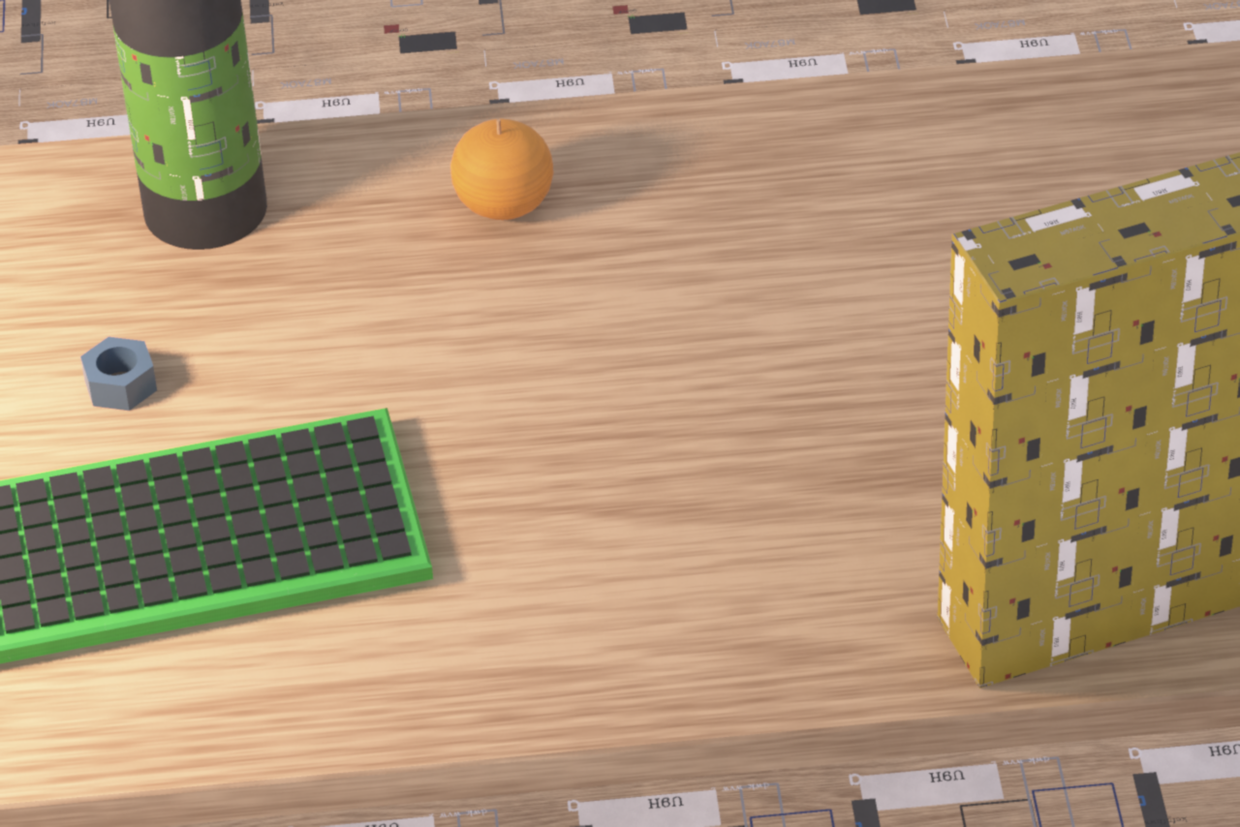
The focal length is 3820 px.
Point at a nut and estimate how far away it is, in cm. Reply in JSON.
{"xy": [117, 361], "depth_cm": 223.8}
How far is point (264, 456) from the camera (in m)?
2.17
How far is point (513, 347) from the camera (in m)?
2.25
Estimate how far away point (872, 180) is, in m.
2.35
